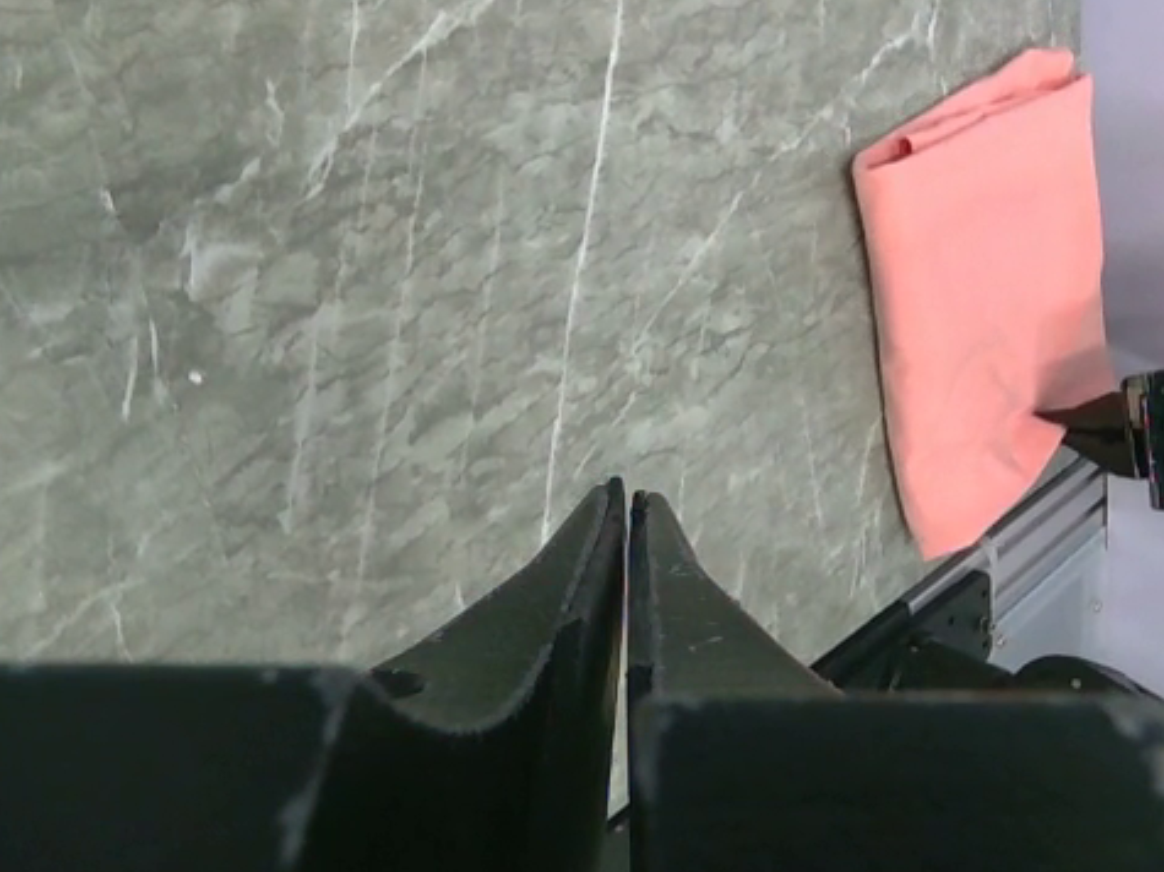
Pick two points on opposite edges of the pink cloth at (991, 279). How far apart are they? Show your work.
Actual span ~ 25.4 cm
Opposite edges: (966, 88), (1021, 494)
Span in the image = sqrt((1021 - 966)**2 + (494 - 88)**2) = 410 px
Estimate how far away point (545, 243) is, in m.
0.37
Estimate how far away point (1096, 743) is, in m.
0.03
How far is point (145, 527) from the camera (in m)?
0.29
